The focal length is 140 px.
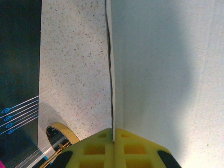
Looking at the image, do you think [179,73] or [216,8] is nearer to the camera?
[216,8]

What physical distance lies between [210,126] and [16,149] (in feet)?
1.983

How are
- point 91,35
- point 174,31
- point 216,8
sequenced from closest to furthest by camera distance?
point 216,8 → point 174,31 → point 91,35

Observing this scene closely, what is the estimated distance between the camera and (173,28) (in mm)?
147

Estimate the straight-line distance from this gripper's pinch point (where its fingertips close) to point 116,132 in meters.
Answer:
0.011

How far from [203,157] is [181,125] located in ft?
0.179

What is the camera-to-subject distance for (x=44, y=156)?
0.652 meters

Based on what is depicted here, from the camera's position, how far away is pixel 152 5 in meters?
0.148

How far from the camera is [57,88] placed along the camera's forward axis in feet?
1.053

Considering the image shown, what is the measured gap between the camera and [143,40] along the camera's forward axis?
0.171 m

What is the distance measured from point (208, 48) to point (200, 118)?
0.290 feet

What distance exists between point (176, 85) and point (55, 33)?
223 millimetres

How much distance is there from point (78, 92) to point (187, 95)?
0.200 metres

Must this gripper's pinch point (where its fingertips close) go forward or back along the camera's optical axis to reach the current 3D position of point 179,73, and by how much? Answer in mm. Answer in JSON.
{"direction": "forward", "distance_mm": 70}

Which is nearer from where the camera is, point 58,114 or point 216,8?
point 216,8

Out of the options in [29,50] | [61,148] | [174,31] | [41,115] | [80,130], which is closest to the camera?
[174,31]

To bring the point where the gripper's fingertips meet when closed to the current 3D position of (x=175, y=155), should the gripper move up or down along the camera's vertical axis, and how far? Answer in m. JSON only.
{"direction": "down", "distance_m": 0.076}

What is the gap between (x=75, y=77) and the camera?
26.8 centimetres

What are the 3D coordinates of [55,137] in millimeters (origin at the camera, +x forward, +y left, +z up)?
(406, 171, -156)

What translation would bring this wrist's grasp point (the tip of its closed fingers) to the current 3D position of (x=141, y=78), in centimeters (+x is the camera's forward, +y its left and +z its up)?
(10.0, -3.9, 4.4)

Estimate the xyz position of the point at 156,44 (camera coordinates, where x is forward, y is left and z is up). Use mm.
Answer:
(163, -53, 49)

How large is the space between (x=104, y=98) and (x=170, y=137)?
0.123 meters

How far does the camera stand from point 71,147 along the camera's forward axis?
6.7 cm

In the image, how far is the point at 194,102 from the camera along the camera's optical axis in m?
0.168

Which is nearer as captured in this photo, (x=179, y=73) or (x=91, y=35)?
(x=179, y=73)

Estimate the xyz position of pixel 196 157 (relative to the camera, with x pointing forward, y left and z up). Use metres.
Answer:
(0.196, -0.122, -0.103)

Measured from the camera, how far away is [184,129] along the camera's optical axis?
189 millimetres
